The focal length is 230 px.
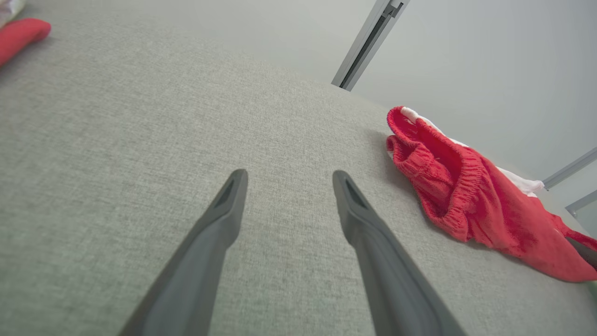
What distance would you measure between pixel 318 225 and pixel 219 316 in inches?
2.99

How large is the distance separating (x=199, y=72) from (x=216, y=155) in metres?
0.113

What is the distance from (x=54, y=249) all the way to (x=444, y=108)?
34.91 inches

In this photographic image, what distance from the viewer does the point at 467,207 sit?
0.615 feet

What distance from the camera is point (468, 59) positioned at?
2.051 feet

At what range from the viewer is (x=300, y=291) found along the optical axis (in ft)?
0.400

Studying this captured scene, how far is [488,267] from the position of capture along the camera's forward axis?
0.629 feet

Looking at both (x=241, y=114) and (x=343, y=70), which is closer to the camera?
(x=241, y=114)

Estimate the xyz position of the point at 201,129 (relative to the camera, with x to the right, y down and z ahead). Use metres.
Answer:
(-0.072, -0.024, 0.170)

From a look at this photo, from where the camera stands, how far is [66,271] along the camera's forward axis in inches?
3.55

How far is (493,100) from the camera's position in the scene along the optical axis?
0.703m

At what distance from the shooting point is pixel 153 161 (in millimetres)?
138

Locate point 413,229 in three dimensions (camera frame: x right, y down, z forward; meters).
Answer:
(0.094, 0.055, 0.185)

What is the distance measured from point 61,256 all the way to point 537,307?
1.110ft

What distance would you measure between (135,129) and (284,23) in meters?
0.529

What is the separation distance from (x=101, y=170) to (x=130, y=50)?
146mm

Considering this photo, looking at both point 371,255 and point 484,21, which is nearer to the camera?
point 371,255

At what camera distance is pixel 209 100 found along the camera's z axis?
0.197 metres

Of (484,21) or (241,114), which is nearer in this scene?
(241,114)

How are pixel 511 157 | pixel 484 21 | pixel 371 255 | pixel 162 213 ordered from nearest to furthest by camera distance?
pixel 371 255 → pixel 162 213 → pixel 484 21 → pixel 511 157

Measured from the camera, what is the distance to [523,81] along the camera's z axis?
656 mm

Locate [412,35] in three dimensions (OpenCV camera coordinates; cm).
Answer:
(30.2, -33.5, 59.2)

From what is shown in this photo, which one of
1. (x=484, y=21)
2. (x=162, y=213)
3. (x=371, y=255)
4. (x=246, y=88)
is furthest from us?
(x=484, y=21)
